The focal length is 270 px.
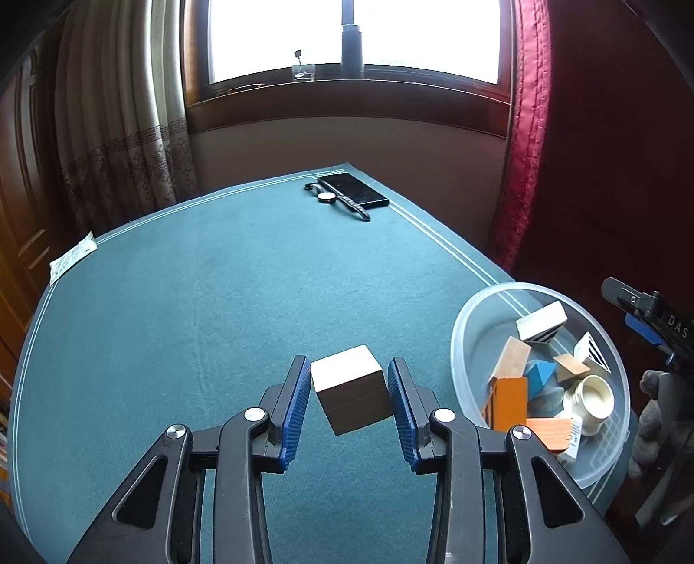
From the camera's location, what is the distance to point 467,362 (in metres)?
0.220

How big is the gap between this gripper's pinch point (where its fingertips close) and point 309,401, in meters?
0.091

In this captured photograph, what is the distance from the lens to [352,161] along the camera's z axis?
2.348 ft

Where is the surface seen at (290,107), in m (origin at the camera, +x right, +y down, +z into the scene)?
(-0.164, -0.540, 0.623)

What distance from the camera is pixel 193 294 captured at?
284 millimetres

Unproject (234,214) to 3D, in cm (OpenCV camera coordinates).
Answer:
(-19.7, -13.9, 42.4)

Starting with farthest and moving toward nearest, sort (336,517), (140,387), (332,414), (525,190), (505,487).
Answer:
(525,190) > (140,387) > (336,517) > (332,414) > (505,487)

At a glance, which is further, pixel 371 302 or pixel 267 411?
pixel 371 302

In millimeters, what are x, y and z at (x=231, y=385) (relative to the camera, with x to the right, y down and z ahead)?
(-100, 79, 205)

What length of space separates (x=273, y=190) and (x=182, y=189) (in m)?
0.546

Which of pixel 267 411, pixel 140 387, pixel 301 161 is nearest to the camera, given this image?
pixel 267 411

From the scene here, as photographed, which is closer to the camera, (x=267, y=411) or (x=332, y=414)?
(x=267, y=411)

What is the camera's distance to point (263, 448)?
0.063 meters

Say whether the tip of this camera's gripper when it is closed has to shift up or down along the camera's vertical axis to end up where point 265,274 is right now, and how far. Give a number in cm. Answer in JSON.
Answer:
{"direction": "up", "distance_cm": 5.8}

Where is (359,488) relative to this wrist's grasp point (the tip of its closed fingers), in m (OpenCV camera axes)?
(0.009, 0.101, 0.019)

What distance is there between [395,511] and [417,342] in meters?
0.153

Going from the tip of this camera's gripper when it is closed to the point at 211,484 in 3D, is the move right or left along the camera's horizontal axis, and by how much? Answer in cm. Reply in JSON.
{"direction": "left", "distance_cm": 9.9}

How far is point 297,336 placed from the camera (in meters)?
0.246

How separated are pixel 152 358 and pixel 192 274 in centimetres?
13.2

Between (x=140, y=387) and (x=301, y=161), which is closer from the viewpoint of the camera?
(x=140, y=387)

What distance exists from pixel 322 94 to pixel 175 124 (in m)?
0.504

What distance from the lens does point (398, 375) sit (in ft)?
0.321

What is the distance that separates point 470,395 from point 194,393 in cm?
22.4

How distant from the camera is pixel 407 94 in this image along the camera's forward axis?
55.8cm

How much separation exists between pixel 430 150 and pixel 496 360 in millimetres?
644

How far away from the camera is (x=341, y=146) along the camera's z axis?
0.692 m

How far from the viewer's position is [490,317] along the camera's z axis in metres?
0.259
